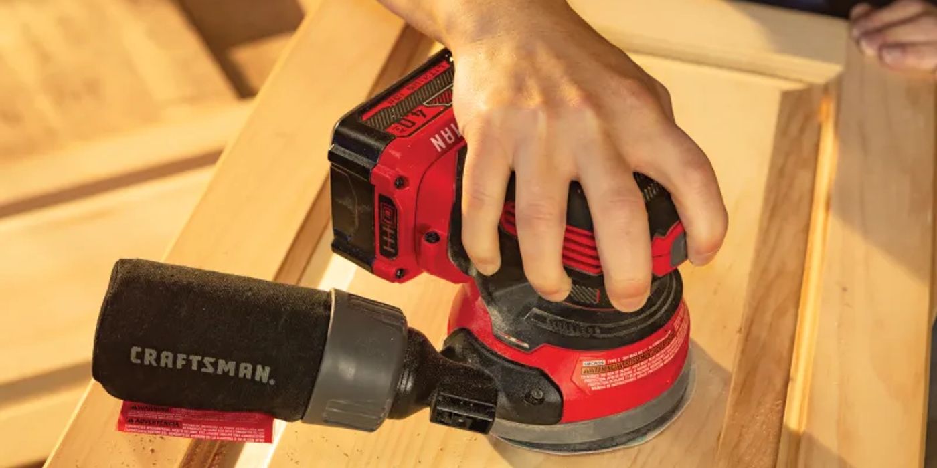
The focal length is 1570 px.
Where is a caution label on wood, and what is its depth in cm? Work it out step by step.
Location: (196, 422)
Endpoints: (119, 418), (273, 430)
Size in the image = √((273 - 119)² + (430 - 418)²) = 154 px
Actual size ≈ 7.4 cm
Distance = focal length × actual size / size in the image = 1570 × 7.4 / 154 = 75.4 cm
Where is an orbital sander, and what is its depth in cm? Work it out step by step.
Location: (374, 345)
Endpoints: (107, 303), (688, 317)
Size in the image = √((688 - 107)² + (317 - 303)²) = 581 px
Actual size ≈ 29.7 cm
Distance = focal length × actual size / size in the image = 1570 × 29.7 / 581 = 80.3 cm
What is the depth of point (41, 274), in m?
1.079
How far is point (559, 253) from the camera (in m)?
0.755
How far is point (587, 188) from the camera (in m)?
0.760
